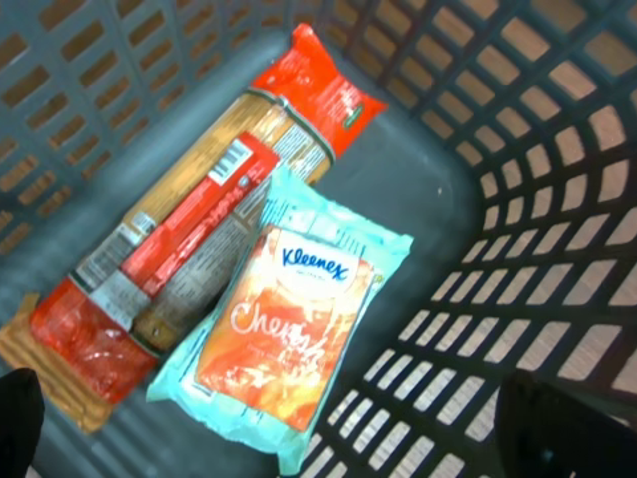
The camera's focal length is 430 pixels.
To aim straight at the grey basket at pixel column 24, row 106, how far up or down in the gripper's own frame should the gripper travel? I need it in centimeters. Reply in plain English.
In the eye-in-hand camera, the up/down gap between the gripper's aim and the grey basket at pixel column 24, row 106 is 3.8cm up.
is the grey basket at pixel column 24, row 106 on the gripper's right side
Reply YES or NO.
NO
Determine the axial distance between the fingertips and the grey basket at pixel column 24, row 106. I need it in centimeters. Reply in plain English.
The forward distance from the fingertips along the approach axis to the grey basket at pixel column 24, row 106 is 15.3cm.
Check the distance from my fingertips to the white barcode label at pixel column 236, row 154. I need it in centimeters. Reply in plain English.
Measured from the fingertips, the white barcode label at pixel column 236, row 154 is 21.5cm away.
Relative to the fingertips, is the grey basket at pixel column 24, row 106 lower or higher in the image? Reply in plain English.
The grey basket at pixel column 24, row 106 is higher in the image.
